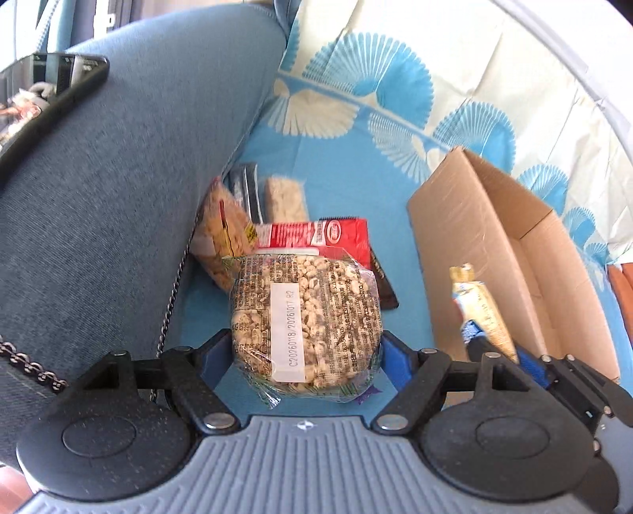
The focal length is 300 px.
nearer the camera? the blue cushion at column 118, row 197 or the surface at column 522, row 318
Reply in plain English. The blue cushion at column 118, row 197 is the nearer one.
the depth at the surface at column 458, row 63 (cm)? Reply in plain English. Estimated at 45.1 cm.
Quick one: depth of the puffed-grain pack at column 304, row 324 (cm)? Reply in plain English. Approximately 12.7 cm.
